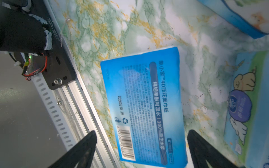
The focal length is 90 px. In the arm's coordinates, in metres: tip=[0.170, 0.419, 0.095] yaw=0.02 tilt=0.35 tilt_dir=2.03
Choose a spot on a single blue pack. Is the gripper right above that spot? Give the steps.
Single blue pack: at (142, 101)
Where the gripper would land: (143, 121)
Offset right in the picture ≈ -0.002 m
Offset up in the picture ≈ 0.024 m
Picture right, in the arm's axes = (cos(yaw), sin(yaw)) = (cos(0.02), sin(0.02)) = (1.000, 0.020)
Picture up, in the arm's axes = (-sin(yaw), cos(yaw)) = (-0.020, 1.000)
Move = offset right × picture right + offset up × picture up = -0.002 × (1.000, 0.020) + 0.024 × (-0.020, 1.000) = (-0.002, 0.024) m
Goal = tip + move = (0.170, 0.419) + (-0.002, 0.024) = (0.168, 0.443) m
Length of the move = √((-0.002)² + 0.024²) = 0.024 m
Lined up (within 0.02 m)? 0.024 ≥ 0.02, so no
